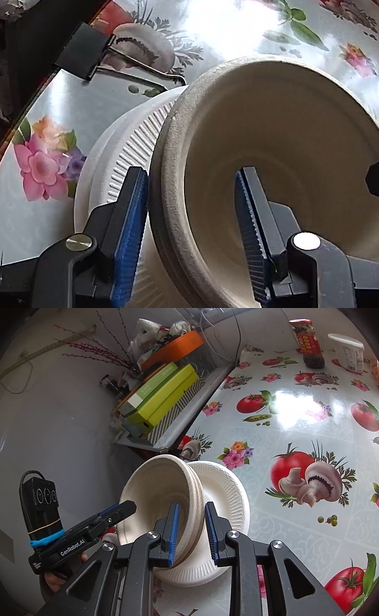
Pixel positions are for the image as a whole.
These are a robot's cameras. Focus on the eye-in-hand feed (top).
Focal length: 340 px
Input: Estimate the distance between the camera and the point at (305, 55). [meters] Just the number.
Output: 0.327
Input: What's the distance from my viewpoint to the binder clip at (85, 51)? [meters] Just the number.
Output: 0.237
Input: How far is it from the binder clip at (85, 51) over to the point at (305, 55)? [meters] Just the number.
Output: 0.219
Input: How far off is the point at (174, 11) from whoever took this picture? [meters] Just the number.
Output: 0.295
